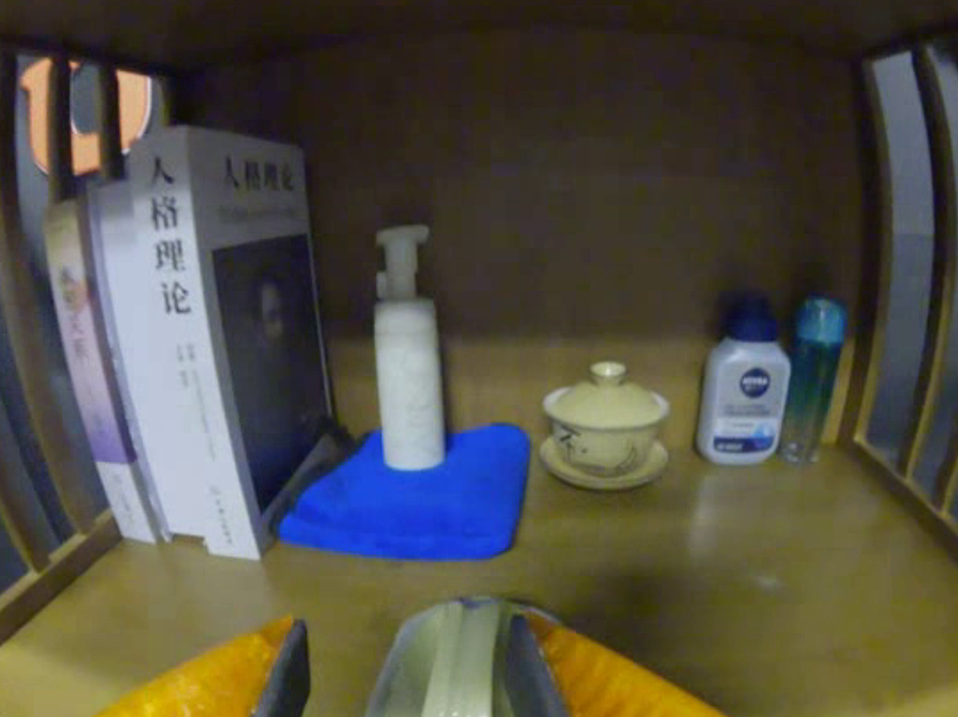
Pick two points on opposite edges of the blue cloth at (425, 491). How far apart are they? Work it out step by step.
Real size ≈ 13.5 cm
Opposite edges: (304, 491), (525, 491)
Size in pixels = 525 − 304 = 221 px
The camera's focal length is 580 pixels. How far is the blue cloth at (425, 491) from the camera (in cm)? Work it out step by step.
Distance from the camera = focal length × real size / size in pixels = 580 × 13.5 / 221 = 35.4 cm
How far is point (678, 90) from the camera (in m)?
0.32
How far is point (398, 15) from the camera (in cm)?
29.1
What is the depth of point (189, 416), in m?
0.29
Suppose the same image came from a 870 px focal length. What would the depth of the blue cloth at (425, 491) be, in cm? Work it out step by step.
Distance from the camera = focal length × real size / size in pixels = 870 × 13.5 / 221 = 53.1 cm
